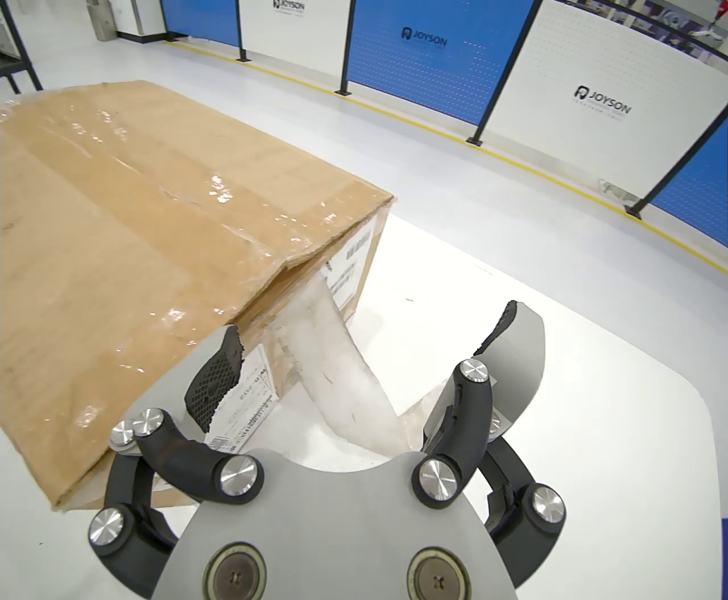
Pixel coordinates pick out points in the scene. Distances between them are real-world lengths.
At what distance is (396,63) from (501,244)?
6.522ft

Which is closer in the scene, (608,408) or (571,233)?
(608,408)

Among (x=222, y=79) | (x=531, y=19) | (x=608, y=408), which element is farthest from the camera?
(x=222, y=79)

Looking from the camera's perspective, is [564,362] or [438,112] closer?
[564,362]

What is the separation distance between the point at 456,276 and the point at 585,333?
199 millimetres

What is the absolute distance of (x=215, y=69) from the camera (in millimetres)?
2705

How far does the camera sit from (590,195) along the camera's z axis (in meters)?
2.115

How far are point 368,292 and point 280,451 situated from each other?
0.657 feet

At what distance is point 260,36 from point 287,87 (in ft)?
2.783

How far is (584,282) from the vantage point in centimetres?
146.5

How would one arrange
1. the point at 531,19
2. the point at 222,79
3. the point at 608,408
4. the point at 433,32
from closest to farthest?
1. the point at 608,408
2. the point at 531,19
3. the point at 433,32
4. the point at 222,79

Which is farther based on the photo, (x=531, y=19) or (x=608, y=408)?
(x=531, y=19)

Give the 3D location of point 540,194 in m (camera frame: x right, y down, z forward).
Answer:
(1.482, -0.758, 2.008)

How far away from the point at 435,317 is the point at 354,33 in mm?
3113

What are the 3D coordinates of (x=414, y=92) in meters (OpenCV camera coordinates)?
(0.622, -1.848, 2.434)

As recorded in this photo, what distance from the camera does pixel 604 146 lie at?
191.7 centimetres

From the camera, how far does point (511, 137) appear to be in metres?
2.257

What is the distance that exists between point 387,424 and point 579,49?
279.2 centimetres

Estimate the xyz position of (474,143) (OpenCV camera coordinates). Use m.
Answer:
(1.150, -1.351, 2.394)

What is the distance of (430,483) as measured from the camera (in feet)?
0.176

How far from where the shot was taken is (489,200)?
1.850 m

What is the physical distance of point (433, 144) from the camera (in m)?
2.275

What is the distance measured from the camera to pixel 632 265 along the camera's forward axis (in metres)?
1.625
